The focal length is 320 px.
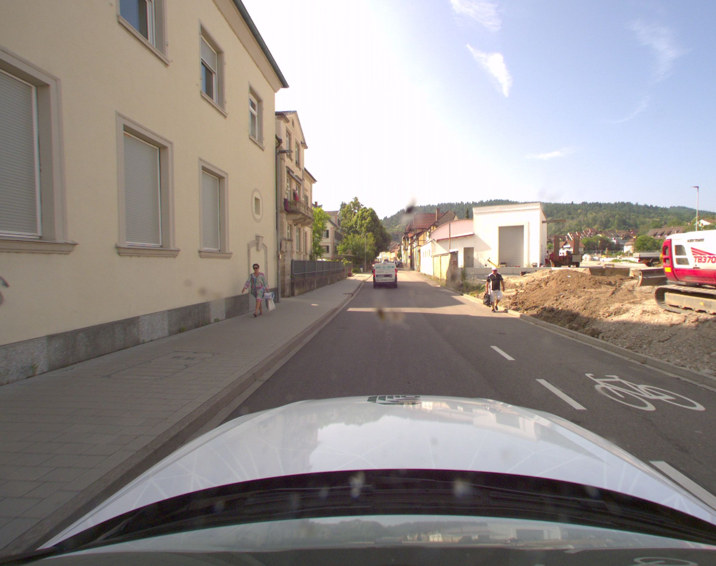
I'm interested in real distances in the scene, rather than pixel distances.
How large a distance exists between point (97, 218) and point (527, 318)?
35.0ft

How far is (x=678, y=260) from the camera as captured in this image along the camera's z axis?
231 inches

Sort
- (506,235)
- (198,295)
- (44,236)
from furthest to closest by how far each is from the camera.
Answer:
1. (506,235)
2. (198,295)
3. (44,236)

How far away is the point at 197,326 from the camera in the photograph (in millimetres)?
8408

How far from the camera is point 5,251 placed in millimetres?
4428

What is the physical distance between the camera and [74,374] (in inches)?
191

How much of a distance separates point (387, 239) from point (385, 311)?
59341 millimetres

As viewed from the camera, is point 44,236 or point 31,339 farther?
point 44,236

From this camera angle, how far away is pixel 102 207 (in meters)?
5.78

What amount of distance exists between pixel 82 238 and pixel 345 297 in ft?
42.5

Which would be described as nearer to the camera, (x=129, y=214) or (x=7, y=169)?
(x=7, y=169)

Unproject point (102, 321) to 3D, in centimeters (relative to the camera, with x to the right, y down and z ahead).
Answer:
(-418, 62, 581)

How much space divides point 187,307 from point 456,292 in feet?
51.6

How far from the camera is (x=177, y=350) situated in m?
6.23

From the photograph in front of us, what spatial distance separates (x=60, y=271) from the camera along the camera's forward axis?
5.13 m

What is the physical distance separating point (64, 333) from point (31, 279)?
0.87 meters

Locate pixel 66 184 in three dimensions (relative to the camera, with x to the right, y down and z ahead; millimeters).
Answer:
(-4242, -1441, 5151)

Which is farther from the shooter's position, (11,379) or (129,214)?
(129,214)

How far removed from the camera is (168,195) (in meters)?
7.40

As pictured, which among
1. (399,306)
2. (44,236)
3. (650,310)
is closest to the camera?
(44,236)

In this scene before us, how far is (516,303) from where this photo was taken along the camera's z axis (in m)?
12.5

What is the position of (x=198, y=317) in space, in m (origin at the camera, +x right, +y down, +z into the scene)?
(-3.91, 0.83, 8.52)

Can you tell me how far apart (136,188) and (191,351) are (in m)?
3.36
